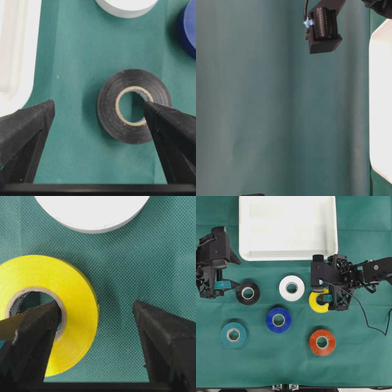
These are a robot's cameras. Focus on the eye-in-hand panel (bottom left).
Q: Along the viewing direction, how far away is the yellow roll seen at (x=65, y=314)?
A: Around 155 millimeters.
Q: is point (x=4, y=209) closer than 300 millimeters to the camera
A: Yes.
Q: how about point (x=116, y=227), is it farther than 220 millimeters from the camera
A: No.
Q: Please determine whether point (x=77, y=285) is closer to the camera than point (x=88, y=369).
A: Yes.
